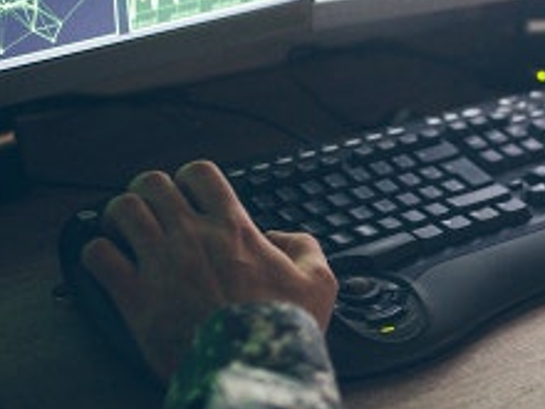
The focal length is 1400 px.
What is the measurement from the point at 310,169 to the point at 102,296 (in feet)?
0.63

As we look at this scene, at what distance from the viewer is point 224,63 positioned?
1.34 m

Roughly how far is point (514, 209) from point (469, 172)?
6cm

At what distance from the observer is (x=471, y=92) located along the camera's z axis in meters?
1.28

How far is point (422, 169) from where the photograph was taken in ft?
3.37

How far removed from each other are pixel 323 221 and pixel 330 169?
0.07m

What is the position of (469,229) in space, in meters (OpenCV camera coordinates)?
(0.13, 0.02, 0.96)

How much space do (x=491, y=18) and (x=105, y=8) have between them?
1.67ft

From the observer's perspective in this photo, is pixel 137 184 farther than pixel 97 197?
No

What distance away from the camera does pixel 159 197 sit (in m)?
0.91

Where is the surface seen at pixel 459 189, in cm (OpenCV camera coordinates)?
(13, -1, 101)

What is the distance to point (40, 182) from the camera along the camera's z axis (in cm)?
114

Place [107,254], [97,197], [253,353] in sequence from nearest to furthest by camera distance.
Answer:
[253,353], [107,254], [97,197]

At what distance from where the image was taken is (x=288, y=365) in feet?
2.47

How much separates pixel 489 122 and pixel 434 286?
220mm

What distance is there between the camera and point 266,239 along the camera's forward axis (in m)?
0.89

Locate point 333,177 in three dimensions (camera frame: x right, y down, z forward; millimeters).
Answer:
(44, -20, 1012)

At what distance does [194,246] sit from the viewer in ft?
2.86

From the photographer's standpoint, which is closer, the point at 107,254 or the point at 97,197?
the point at 107,254

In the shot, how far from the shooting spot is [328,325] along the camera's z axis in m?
0.88

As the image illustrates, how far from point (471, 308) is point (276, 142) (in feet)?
1.11

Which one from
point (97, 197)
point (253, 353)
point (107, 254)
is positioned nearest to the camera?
point (253, 353)
